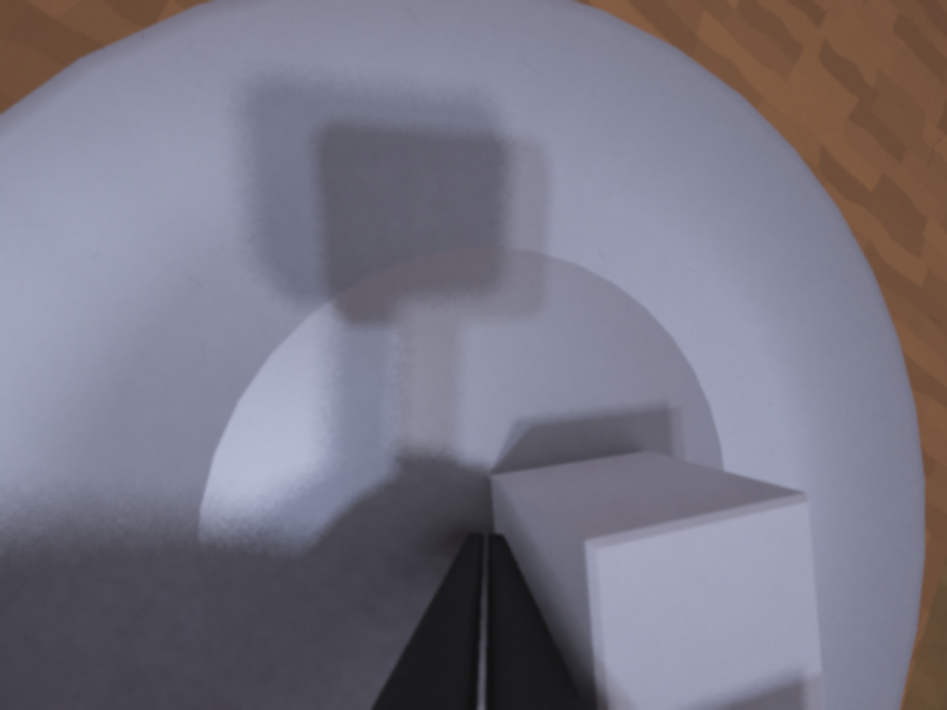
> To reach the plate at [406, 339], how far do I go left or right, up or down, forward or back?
left: 0.020 m / up: 0.046 m / forward: 0.017 m
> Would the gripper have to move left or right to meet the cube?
right
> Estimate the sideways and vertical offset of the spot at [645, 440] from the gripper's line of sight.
right: 0.044 m / up: 0.014 m
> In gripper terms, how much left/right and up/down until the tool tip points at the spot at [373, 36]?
left: 0.024 m / up: 0.107 m
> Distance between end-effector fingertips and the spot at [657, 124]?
0.111 m
